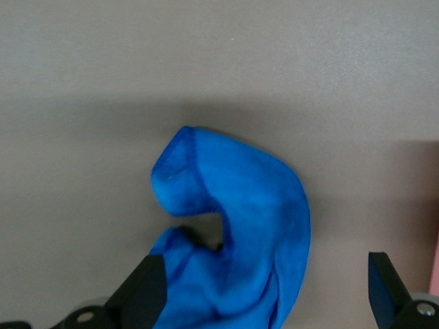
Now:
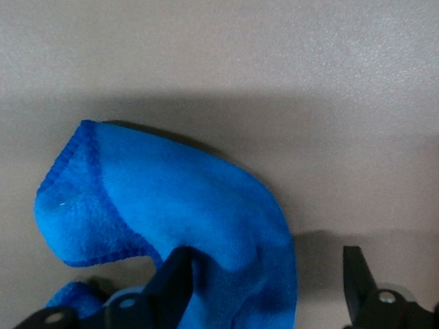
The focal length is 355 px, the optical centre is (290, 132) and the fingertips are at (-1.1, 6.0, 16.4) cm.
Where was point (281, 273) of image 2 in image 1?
[301, 224]
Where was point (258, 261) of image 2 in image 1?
[289, 212]
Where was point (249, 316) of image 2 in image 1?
[281, 248]
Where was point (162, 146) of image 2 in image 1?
[232, 144]
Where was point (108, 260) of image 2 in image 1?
[194, 213]
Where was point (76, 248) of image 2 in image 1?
[177, 204]
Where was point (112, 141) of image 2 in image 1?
[204, 140]
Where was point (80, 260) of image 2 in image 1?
[179, 212]
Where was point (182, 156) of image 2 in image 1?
[245, 149]
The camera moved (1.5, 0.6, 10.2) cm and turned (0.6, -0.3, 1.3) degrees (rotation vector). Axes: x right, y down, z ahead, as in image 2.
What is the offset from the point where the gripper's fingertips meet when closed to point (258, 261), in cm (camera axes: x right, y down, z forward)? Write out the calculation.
Same point in image 1: (289, 212)
Lens distortion: small
Without the rotation = (289, 212) rotated by (-0.6, 0.3, -1.3) degrees = (293, 216)
Disparity in y = 216 - 261 = -45 px
Pixels from centre = 216 - 132 = 84 px
Depth = (focal length * move down - pixels from centre * move ahead) / disparity = (355 * 0.6 - 84 * 10.2) / (-45) = (213 - 856.8) / (-45) = -643.8 / (-45) = 14.3 cm
Right of the camera = (x - centre x) * depth / focal length = (258 - 290) * 14.3 / 355 = -1.3 cm
Down from the camera = (y - centre y) * depth / focal length = (261 - 132) * 14.3 / 355 = 5.2 cm
From the fingertips = (right, down, depth) - fingertips = (-1.3, 5.2, 14.3) - (-1.1, 6.0, 16.4) = (-0.2, -0.8, -2.1) cm
Between the fingers? yes
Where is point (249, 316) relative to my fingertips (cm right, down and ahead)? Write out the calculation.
Same point in image 1: (281, 248)
Lens distortion: small
Without the rotation = (281, 248) rotated by (-0.6, 0.3, -1.3) degrees = (286, 252)
Disparity in y = 252 - 316 = -64 px
Pixels from centre = 252 - 132 = 120 px
Depth = (focal length * move down - pixels from centre * move ahead) / disparity = (355 * 0.6 - 120 * 10.2) / (-64) = (213 - 1224) / (-64) = -1011 / (-64) = 15.8 cm
Right of the camera = (x - centre x) * depth / focal length = (249 - 290) * 15.8 / 355 = -1.8 cm
Down from the camera = (y - centre y) * depth / focal length = (316 - 132) * 15.8 / 355 = 8.2 cm
From the fingertips = (right, down, depth) - fingertips = (-1.8, 8.2, 15.8) - (-1.1, 6.0, 16.4) = (-0.7, 2.2, -0.6) cm
Between the fingers? no
